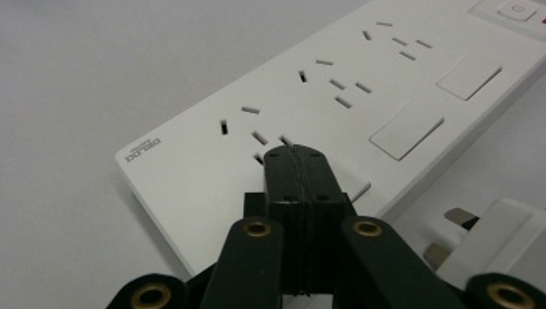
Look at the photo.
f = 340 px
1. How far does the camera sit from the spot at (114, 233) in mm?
134 mm
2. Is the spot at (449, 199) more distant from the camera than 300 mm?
nope
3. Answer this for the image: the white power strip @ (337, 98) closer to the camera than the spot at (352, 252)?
nope
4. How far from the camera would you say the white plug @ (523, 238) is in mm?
87 mm
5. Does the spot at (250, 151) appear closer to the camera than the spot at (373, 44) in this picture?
yep
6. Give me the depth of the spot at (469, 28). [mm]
164 mm
